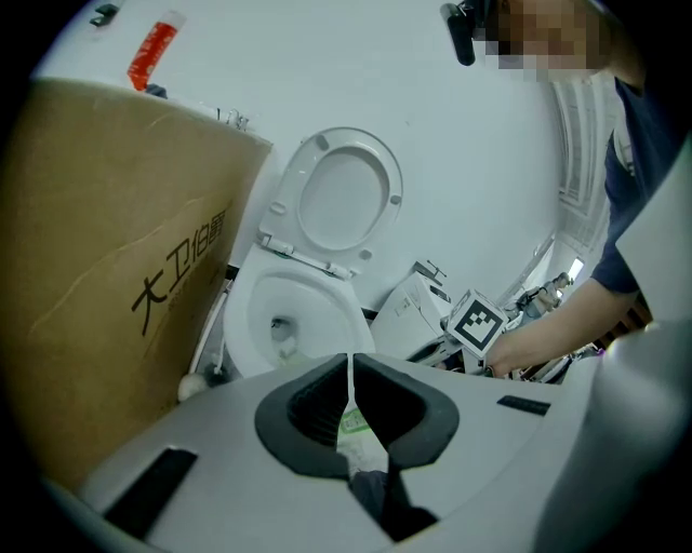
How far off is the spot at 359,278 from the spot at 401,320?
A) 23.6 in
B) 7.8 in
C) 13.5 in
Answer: C)
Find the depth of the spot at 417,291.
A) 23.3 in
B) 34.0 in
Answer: B)
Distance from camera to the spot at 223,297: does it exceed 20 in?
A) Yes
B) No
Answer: A)
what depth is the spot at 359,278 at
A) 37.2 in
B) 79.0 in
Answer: A)
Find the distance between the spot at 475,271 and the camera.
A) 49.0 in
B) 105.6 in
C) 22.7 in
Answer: A)
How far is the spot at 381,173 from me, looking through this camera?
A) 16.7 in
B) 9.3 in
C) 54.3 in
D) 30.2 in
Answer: A)
